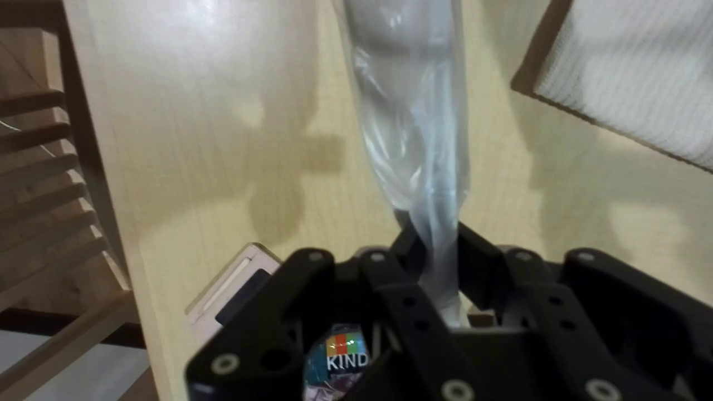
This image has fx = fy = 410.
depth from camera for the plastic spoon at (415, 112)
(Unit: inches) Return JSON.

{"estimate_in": 5.7}

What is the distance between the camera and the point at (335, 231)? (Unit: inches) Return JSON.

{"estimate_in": 13.3}

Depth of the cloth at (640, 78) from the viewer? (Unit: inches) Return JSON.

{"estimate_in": 9.8}

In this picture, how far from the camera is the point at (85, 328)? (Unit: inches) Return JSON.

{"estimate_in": 23.6}

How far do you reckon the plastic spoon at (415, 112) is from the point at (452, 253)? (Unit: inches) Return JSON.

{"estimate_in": 2.0}

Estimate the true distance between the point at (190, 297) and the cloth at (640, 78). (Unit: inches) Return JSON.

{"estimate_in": 15.6}

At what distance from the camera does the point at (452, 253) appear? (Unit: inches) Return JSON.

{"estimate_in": 5.7}

